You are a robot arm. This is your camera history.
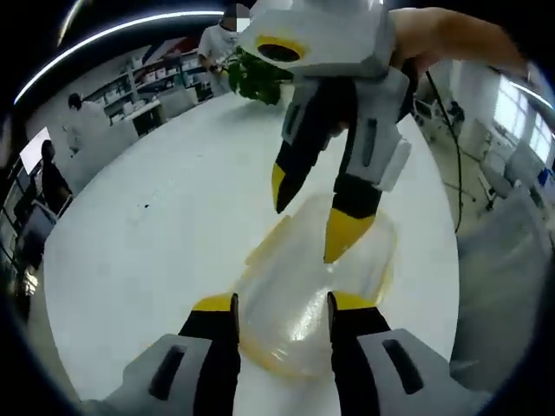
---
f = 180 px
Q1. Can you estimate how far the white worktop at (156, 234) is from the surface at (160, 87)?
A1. My estimate is 462.7 cm.

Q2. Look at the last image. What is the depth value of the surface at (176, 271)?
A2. That's 21.8 cm.

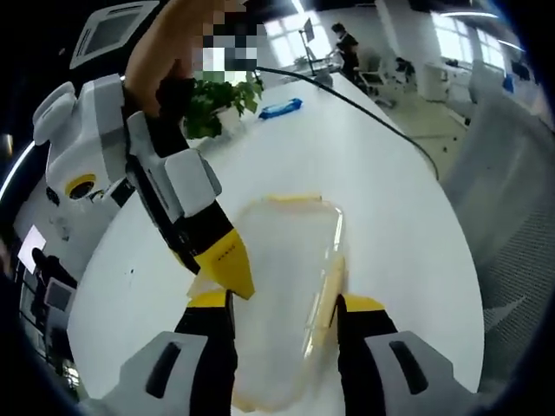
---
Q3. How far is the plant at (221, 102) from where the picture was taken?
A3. I'd estimate 53.8 cm.

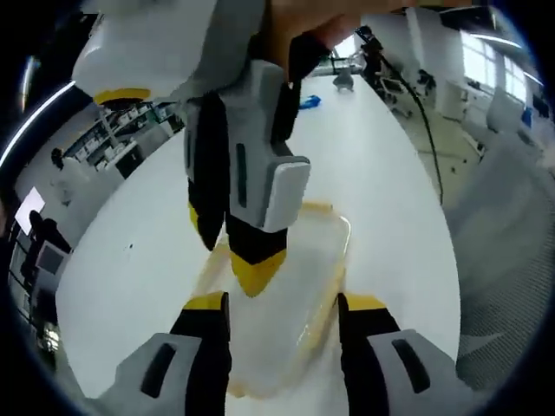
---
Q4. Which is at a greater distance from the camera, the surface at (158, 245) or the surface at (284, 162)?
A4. The surface at (158, 245), it's more distant.

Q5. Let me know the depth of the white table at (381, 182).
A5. Close to 28.0 cm.

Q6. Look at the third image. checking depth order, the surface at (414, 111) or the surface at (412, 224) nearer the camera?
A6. The surface at (412, 224), I think.

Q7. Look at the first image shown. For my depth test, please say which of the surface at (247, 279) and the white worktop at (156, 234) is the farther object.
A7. The white worktop at (156, 234) is further.

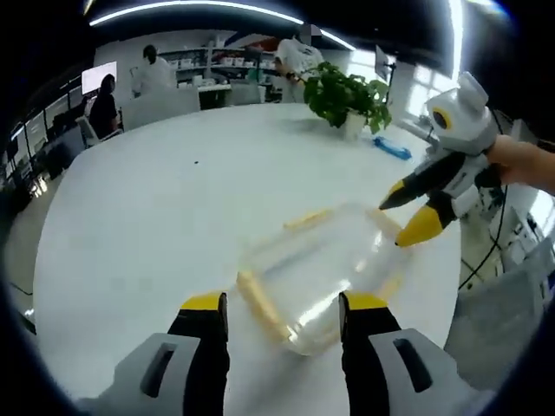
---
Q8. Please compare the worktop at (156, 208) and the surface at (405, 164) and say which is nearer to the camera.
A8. The worktop at (156, 208) is nearer the lens.

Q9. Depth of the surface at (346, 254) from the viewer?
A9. The depth is 24.4 cm.

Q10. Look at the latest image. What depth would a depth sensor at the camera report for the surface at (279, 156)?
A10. Estimated at 45.3 cm.

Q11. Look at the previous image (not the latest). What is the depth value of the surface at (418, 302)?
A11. Roughly 14.2 cm.

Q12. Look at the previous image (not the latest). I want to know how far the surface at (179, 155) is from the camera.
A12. Estimated at 62.3 cm.

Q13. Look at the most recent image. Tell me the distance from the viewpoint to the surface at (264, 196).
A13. Close to 32.2 cm.

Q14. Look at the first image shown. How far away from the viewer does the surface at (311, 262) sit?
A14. 22.5 cm or so.

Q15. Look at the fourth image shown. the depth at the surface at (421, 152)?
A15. Roughly 84.8 cm.

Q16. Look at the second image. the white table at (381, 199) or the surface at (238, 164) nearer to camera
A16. The white table at (381, 199) is closer.

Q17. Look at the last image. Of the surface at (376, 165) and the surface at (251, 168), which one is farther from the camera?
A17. That's the surface at (376, 165).

